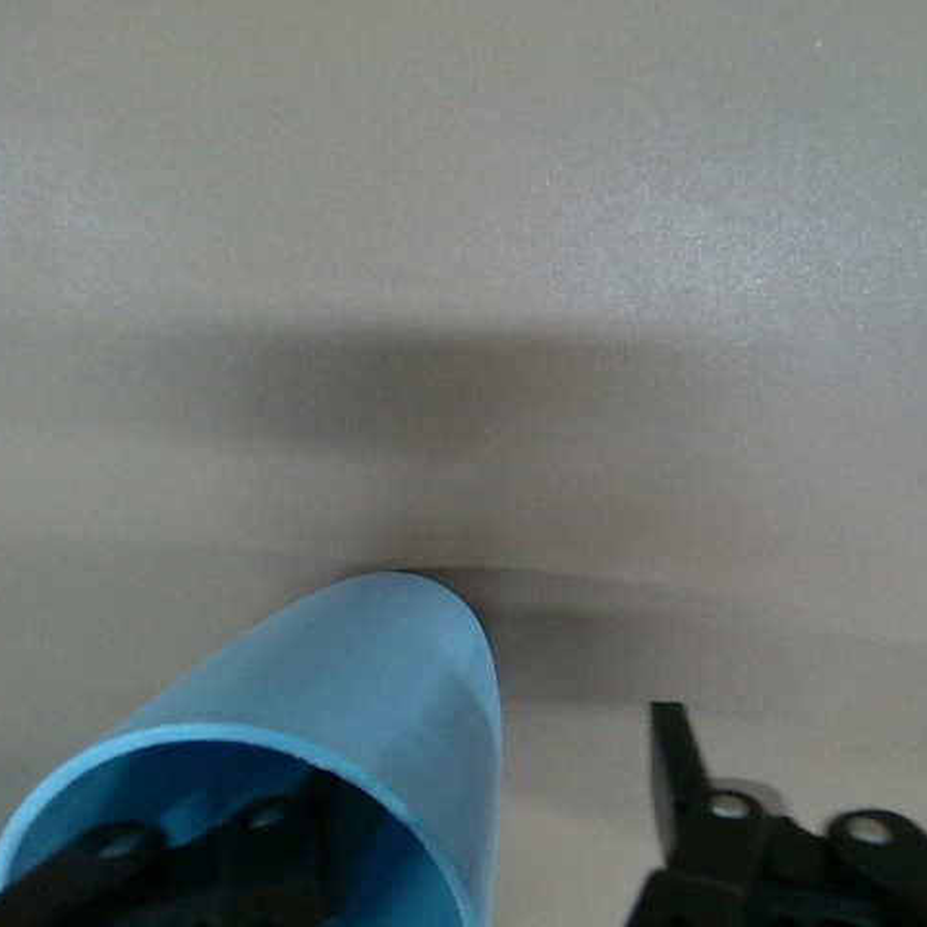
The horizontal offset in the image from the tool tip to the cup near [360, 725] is 0.024 m to the left.
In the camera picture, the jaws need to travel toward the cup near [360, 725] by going up.
